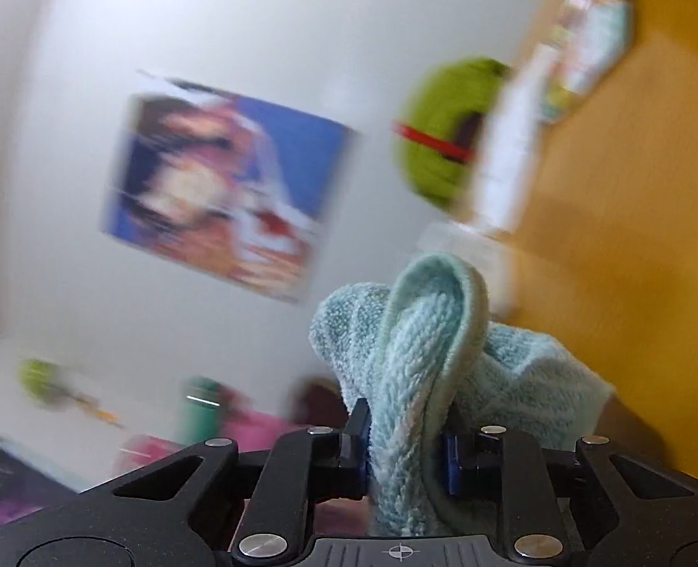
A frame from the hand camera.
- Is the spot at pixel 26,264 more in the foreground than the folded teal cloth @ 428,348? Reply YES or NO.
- NO.
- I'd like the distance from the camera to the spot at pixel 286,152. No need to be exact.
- Depth: 1.61 m.
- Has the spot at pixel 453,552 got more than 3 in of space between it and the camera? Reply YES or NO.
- NO.
